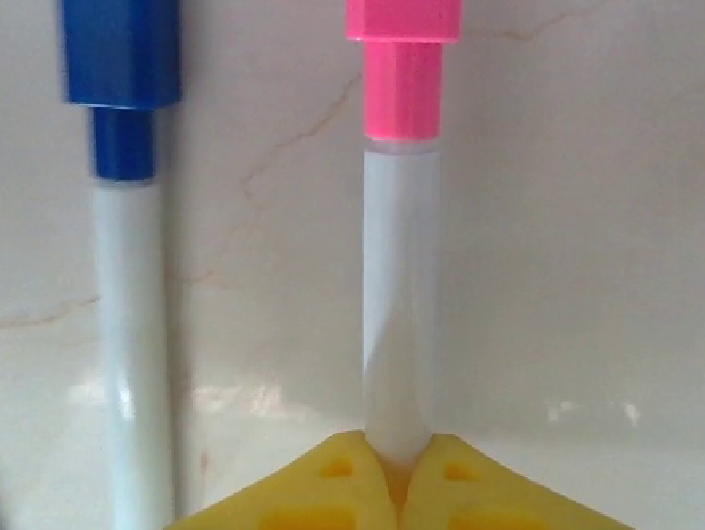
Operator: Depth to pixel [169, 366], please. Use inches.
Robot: About 4.3 inches
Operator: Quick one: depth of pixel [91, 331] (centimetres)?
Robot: About 10.9 centimetres
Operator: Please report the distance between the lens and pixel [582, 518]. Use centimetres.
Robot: About 6.7 centimetres
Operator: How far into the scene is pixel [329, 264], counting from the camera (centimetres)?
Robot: About 9.9 centimetres
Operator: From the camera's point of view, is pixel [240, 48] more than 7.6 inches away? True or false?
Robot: False
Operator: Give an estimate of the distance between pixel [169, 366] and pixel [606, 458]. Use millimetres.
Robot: About 75 millimetres
